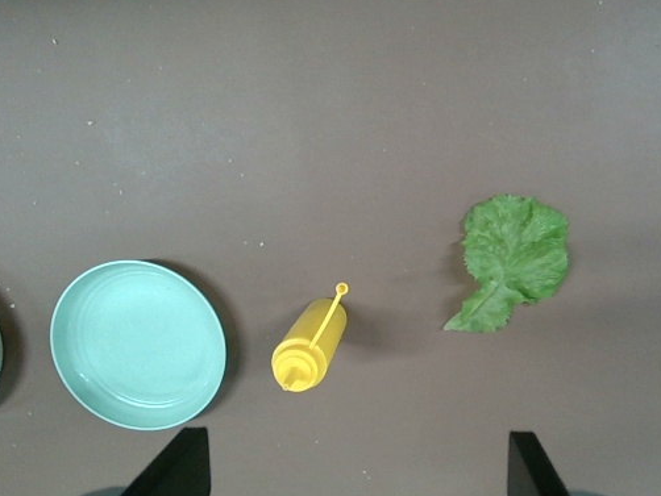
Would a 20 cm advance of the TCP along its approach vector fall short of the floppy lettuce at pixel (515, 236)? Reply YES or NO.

YES

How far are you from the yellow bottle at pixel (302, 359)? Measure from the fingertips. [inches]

10.5 in

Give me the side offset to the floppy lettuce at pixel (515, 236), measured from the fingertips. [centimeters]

right 14.0 cm

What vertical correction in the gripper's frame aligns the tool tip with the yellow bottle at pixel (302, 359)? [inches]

down 2.1 in

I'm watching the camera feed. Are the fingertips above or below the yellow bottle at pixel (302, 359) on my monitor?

below

